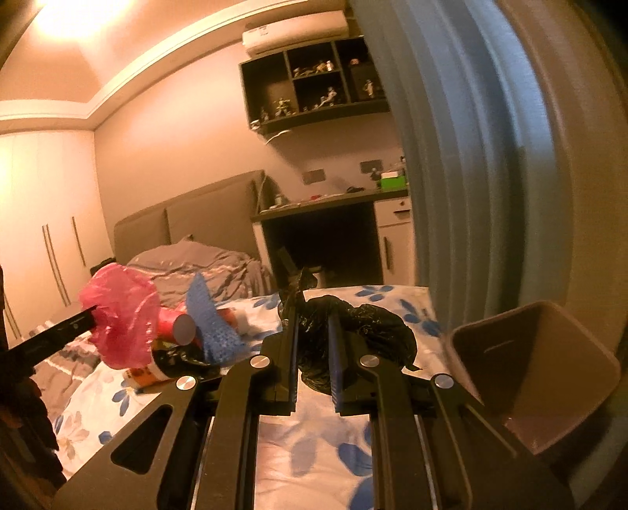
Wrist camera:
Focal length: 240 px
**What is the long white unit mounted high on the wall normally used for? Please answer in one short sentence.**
It is normally used to cool the air in a room.

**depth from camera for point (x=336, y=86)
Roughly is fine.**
1443 mm

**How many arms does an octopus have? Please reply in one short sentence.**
An octopus has eight arms.

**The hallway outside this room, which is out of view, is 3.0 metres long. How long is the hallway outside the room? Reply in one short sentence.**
The hallway is 3.0 metres long.

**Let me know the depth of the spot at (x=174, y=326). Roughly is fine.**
317 mm

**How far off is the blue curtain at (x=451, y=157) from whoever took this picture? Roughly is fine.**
653 mm

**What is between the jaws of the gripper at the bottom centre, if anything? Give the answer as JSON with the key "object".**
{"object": "crumpled black plastic bag"}

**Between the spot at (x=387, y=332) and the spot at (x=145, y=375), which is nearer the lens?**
The spot at (x=387, y=332)

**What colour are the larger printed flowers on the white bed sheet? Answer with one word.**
Blue

